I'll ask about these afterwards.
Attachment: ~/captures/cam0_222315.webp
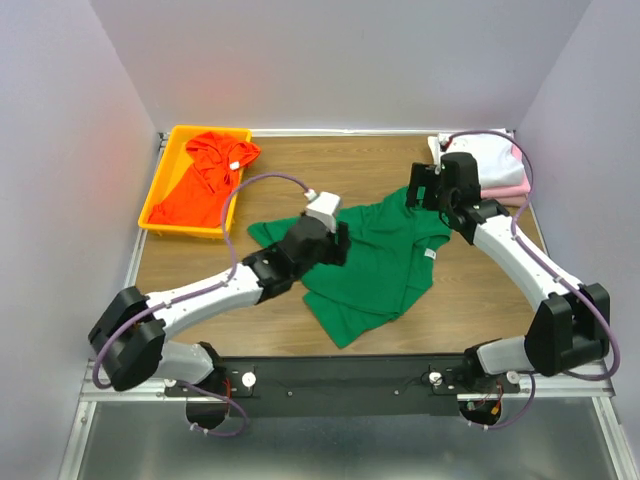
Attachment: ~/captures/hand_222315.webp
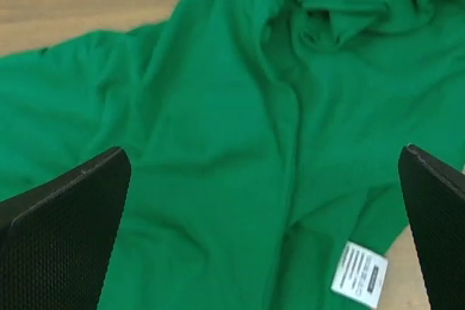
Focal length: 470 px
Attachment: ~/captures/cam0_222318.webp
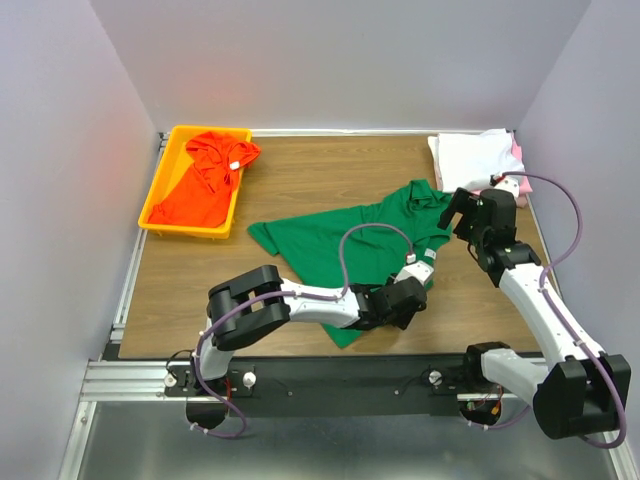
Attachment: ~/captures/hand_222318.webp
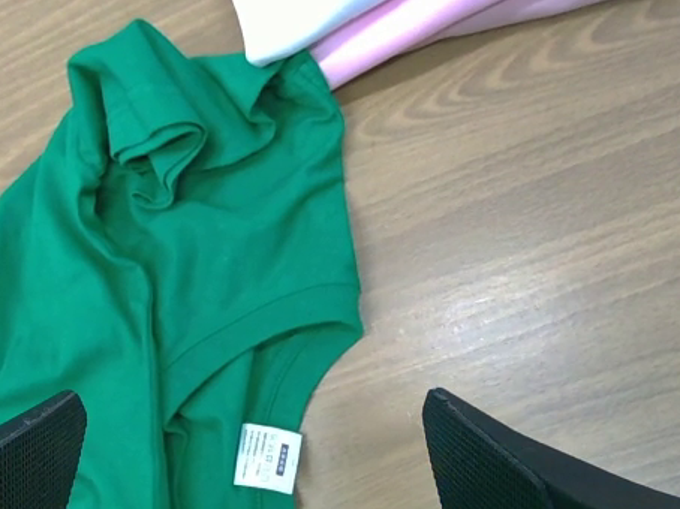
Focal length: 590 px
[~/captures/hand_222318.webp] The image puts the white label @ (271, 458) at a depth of 11 inches.
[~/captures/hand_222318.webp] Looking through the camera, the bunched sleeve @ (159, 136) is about 11 inches away.
